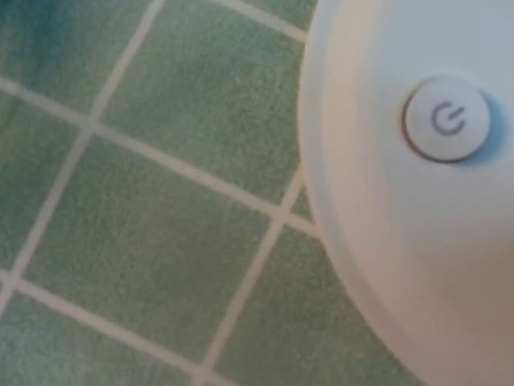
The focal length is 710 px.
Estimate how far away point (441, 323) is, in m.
0.127
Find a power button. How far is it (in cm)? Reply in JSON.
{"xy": [446, 119], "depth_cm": 12.6}
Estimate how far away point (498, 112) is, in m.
0.127
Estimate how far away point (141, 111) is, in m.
0.161
